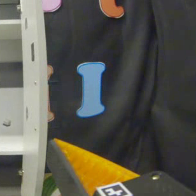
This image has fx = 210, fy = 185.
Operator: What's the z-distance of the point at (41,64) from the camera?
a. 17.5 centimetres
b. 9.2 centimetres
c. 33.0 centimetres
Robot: c
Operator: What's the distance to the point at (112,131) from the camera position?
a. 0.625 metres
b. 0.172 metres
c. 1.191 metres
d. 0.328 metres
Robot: c
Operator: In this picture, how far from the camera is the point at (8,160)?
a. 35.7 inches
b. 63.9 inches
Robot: a
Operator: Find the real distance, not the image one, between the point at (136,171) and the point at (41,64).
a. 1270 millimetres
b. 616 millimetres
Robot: a
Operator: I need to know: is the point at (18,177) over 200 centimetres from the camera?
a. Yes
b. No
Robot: b
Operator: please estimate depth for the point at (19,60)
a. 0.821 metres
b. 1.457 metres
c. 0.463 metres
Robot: a
